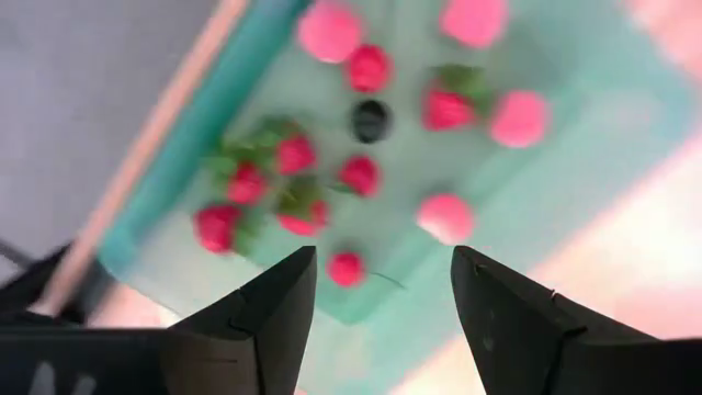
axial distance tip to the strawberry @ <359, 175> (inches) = 4.9
